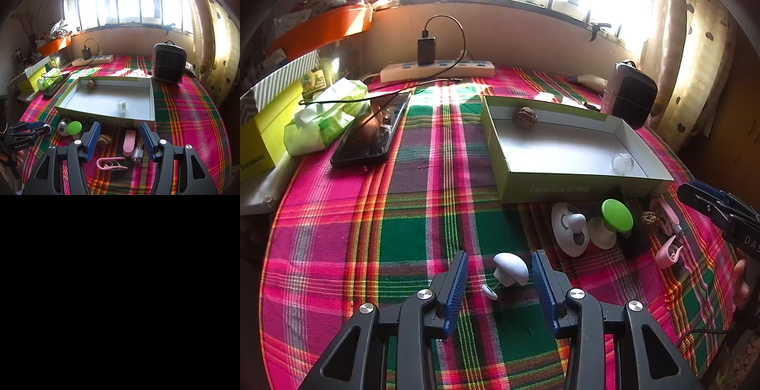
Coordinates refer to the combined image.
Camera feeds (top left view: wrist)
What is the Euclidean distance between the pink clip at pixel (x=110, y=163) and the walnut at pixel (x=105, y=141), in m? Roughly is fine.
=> 0.04 meters
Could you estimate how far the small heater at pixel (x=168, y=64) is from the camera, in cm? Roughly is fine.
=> 24 centimeters
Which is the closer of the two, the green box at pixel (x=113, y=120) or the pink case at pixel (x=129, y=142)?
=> The pink case
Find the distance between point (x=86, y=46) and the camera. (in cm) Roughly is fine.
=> 56 centimeters
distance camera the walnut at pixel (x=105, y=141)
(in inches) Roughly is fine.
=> 6 inches
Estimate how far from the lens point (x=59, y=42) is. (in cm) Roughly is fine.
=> 40 centimeters
